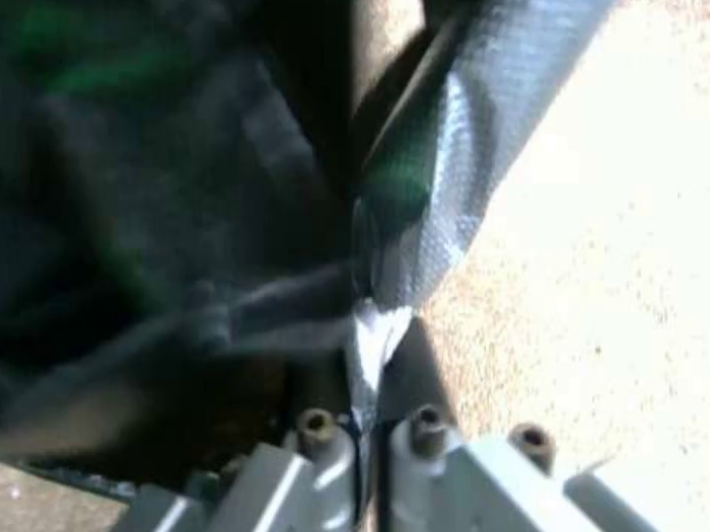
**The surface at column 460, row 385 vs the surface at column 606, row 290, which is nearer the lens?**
The surface at column 460, row 385.

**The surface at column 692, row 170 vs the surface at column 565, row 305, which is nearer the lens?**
The surface at column 565, row 305.

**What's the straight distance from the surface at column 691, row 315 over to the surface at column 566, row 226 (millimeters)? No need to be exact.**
106 mm.

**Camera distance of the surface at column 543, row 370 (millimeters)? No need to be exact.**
360 mm.

